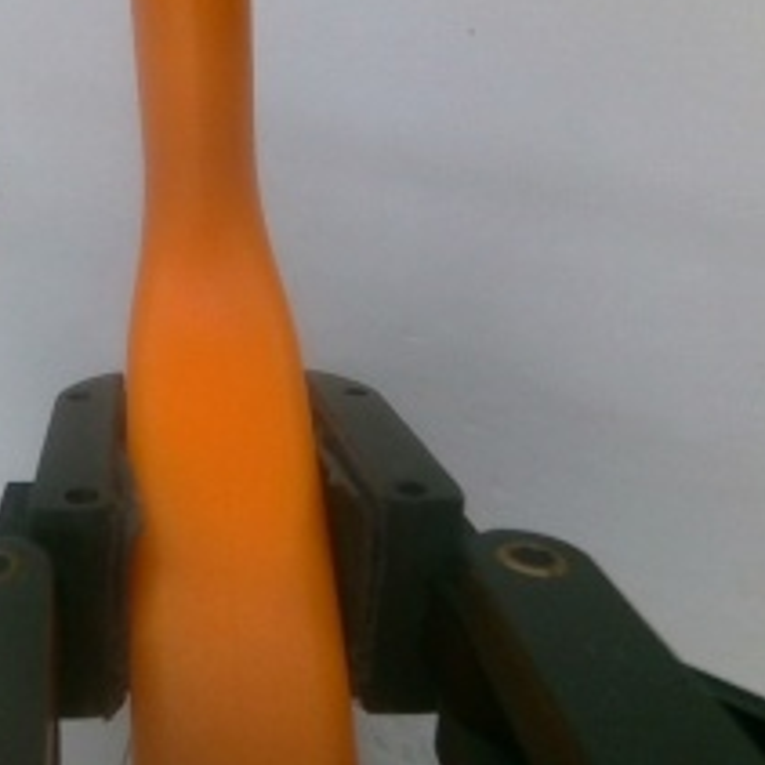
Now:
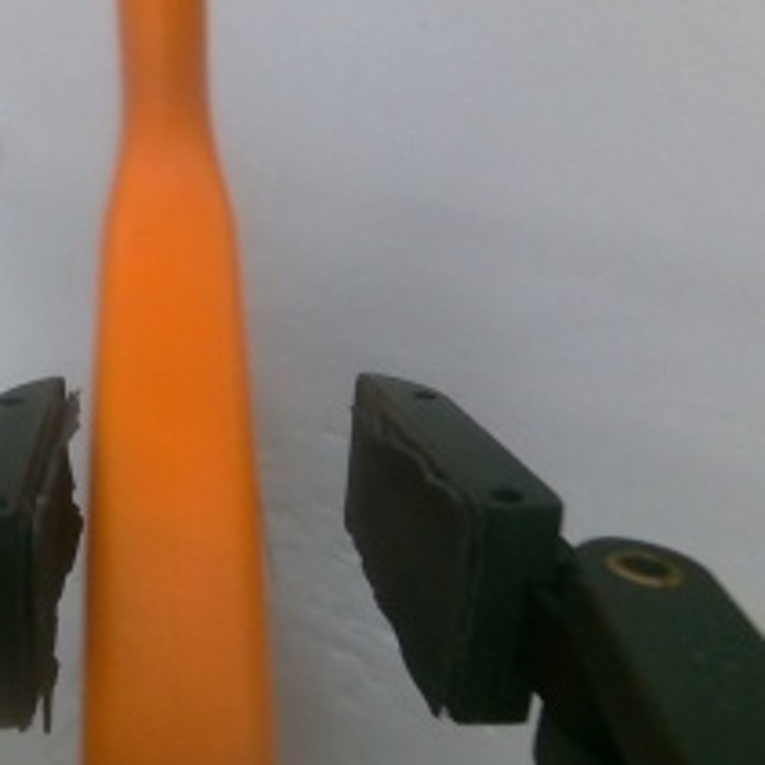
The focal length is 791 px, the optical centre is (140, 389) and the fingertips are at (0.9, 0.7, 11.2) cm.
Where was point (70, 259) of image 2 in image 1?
[80, 321]
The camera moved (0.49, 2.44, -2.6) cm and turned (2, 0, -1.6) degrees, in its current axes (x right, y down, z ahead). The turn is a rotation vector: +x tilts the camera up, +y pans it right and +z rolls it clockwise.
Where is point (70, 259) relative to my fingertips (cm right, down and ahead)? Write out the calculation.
Same point in image 1: (80, 321)
Lens distortion: small
Corrected for the turn = (80, 321) rotated by (-2, 0, 1.6) degrees = (82, 347)
Shift in y = 347 − 259 = 88 px
Pixels from centre = 347 − 389 = -42 px
Depth = (focal length × move down − pixels from centre × move ahead) / shift = (791 × 2.44 − (-42) × (-2.6)) / 88 = (1930.04 − 109.2) / 88 = 1820.84 / 88 = 20.7 cm
Right of the camera = (x − centre x) × depth / focal length = (70 − 140) × 20.7 / 791 = -1.8 cm
Down from the camera = (y − centre y) × depth / focal length = (259 − 389) × 20.7 / 791 = -3.4 cm
Offset = (right, down, depth) − fingertips = (-1.8, -3.4, 20.7) − (0.9, 0.7, 11.2) = (-2.7, -4.1, 9.5) cm
Would the fingertips close on that exact spot? no
